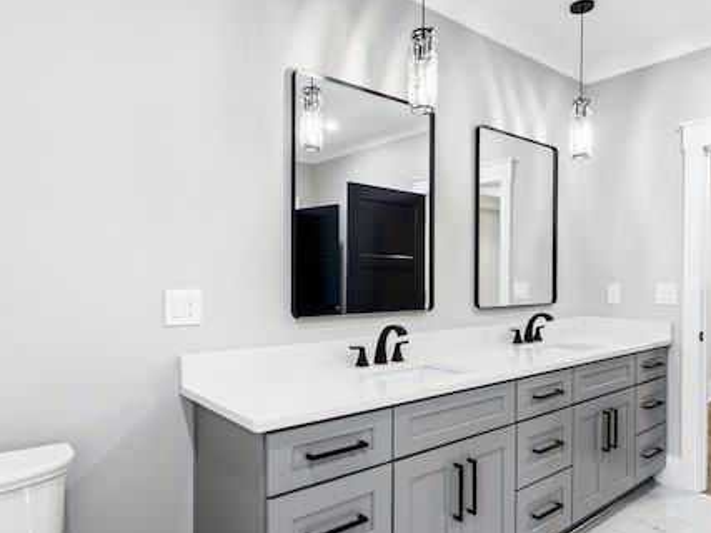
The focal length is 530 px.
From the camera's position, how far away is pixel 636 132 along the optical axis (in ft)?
10.6

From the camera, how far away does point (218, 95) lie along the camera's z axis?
192 cm

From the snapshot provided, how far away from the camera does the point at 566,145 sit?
3.41 meters

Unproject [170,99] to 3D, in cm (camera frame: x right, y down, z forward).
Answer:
(-62, -56, 182)

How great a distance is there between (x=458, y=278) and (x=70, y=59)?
187 centimetres

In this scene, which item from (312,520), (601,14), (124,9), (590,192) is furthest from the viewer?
(590,192)

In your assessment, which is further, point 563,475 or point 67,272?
point 563,475

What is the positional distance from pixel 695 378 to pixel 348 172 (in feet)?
7.72

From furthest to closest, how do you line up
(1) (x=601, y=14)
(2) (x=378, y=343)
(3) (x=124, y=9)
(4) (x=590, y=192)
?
(4) (x=590, y=192) → (1) (x=601, y=14) → (2) (x=378, y=343) → (3) (x=124, y=9)

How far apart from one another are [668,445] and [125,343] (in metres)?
3.03

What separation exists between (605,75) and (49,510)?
362 cm

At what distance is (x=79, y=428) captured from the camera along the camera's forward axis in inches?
64.4

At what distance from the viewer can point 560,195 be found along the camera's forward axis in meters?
3.33

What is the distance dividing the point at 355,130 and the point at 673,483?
2739 mm

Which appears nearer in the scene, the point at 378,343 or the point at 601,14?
the point at 378,343

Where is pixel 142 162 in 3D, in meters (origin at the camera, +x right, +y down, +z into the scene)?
(-0.69, -0.34, 1.76)

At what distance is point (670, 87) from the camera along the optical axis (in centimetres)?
310

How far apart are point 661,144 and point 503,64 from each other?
1.09 metres

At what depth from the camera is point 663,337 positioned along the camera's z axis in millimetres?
3052

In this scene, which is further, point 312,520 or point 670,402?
point 670,402

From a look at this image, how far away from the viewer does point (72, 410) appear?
1.63 metres

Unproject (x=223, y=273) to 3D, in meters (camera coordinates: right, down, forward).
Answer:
(-0.47, 0.03, 1.92)

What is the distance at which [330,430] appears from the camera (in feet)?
4.97
